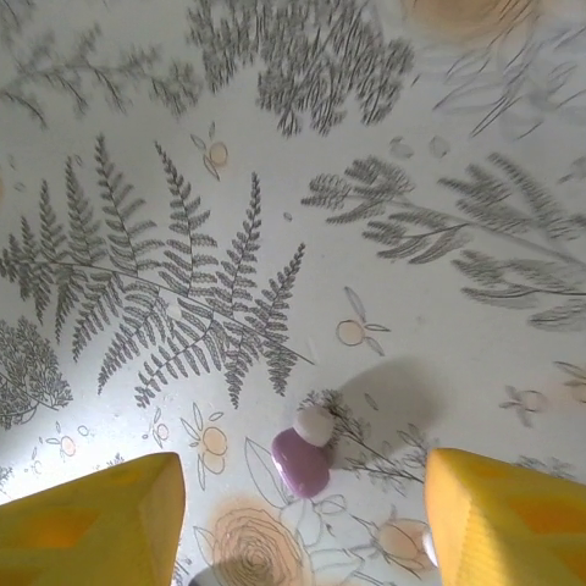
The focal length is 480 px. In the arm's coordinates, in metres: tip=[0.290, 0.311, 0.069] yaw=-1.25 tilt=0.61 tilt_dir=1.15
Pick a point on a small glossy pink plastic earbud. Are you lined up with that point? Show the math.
Small glossy pink plastic earbud: at (299, 452)
Going straight down, the gripper lands at: (386, 405)
Gap right in the image: about -0.022 m
Gap up in the image: about -0.014 m
Image right, in the arm's axes = (cos(yaw), sin(yaw)) = (cos(-1.25), sin(-1.25)) = (0.315, -0.949)
Image up, in the arm's axes = (-sin(yaw), cos(yaw)) = (0.949, 0.315)
Move = gap right * image right + gap up * image up = -0.022 * (0.315, -0.949) + (-0.014) * (0.949, 0.315) = (-0.020, 0.016) m
New position = tip + move = (0.290, 0.311) + (-0.020, 0.016) = (0.270, 0.327) m
Distance to move = sqrt((-0.020)^2 + 0.016^2) = 0.026 m
Lined up (within 0.02 m)? 0.026 >= 0.02, so no
